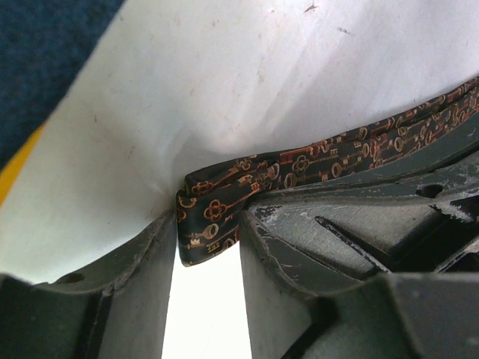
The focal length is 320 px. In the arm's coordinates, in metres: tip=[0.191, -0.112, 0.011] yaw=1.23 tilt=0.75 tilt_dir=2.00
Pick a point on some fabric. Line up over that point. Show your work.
Fabric: pixel (216, 192)
Where the gripper would land: (201, 218)
Error right in the image: about 0.009 m
Error up in the image: about 0.012 m
Image right, in the arm's axes = (cos(yaw), sin(yaw)) = (cos(1.23), sin(1.23)) = (0.334, 0.942)
Image up, in the arm's axes = (-sin(yaw), cos(yaw)) = (-0.942, 0.334)
Move = error right * image right + error up * image up = 0.009 * (0.334, 0.942) + 0.012 * (-0.942, 0.334) = (-0.008, 0.012) m
Target = tip + move = (0.191, -0.112) + (-0.008, 0.012) = (0.183, -0.100) m
Distance to move = sqrt((-0.008)^2 + 0.012^2) = 0.014 m
Already lined up (within 0.02 m)? 0.014 < 0.02, so yes
